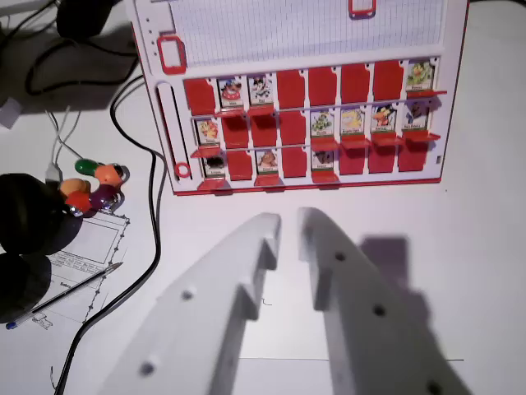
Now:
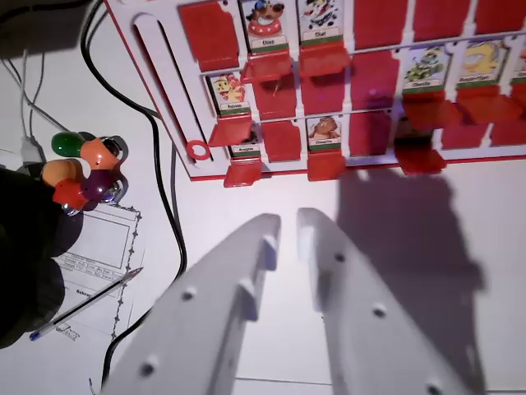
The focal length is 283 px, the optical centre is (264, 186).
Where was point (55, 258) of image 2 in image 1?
[49, 256]
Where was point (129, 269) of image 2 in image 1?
[111, 264]
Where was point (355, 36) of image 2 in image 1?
[279, 101]
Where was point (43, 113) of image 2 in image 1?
[70, 148]
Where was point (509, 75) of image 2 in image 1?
[368, 128]
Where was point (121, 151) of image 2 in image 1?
[124, 174]
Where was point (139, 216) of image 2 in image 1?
[128, 222]
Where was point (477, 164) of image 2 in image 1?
[367, 189]
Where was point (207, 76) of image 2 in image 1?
[195, 119]
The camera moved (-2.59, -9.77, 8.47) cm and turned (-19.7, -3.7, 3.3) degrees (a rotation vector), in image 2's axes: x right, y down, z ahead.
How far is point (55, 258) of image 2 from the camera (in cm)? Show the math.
In image 1: (49, 256)
Lens distortion: small
With the camera's turn undone = (49, 256) rotated by (19.7, 3.7, -3.3) degrees = (84, 167)
Parallax in y = 167 − 258 = -91 px
Pixels from centre = 167 − 186 = -19 px
Depth = (focal length × move down − pixels from centre × move ahead) / parallax = (283 × (-9.77) − (-19) × 8.47) / (-91) = (-2764.91 − (-160.93)) / (-91) = -2603.98 / (-91) = 28.6 cm
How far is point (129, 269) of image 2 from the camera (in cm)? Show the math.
In image 1: (111, 264)
Lens distortion: small
With the camera's turn undone = (111, 264) rotated by (19.7, 3.7, -3.3) degrees = (141, 171)
Parallax in y = 171 − 269 = -98 px
Pixels from centre = 171 − 186 = -15 px
Depth = (focal length × move down − pixels from centre × move ahead) / parallax = (283 × (-9.77) − (-15) × 8.47) / (-98) = (-2764.91 − (-127.05)) / (-98) = -2637.86 / (-98) = 26.9 cm
